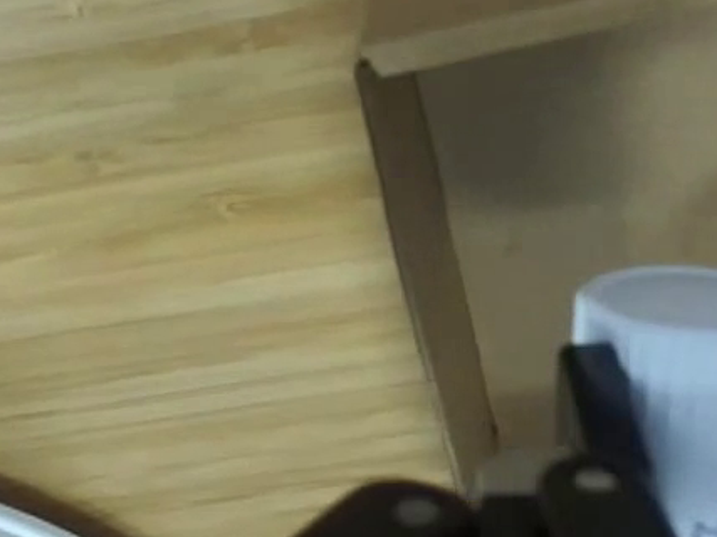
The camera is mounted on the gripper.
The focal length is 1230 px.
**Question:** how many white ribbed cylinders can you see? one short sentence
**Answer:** There is one white ribbed cylinder.

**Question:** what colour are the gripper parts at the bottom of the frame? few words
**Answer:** mostly black

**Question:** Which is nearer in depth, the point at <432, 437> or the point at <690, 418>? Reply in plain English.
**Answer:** The point at <690, 418> is nearer the lens.

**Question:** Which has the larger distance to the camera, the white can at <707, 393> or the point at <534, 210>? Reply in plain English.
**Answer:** It's the point at <534, 210>.

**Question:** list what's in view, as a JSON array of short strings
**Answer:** ["wood-grain surface", "brown open-topped box or tray", "ribbed cylindrical object", "gripper parts", "pale edge of something in the bottom-left corner"]

